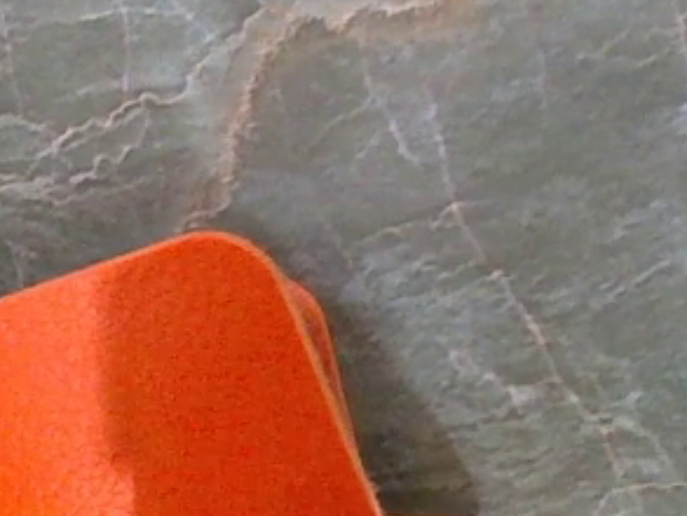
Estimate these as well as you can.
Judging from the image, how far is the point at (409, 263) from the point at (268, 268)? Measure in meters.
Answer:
0.017 m
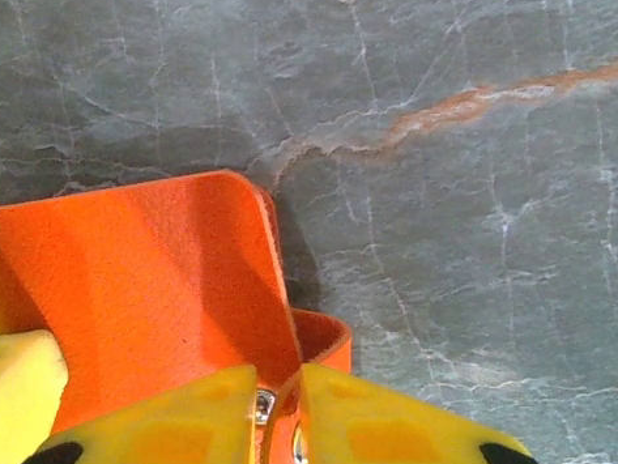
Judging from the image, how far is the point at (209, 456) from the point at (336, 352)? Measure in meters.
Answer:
0.045 m
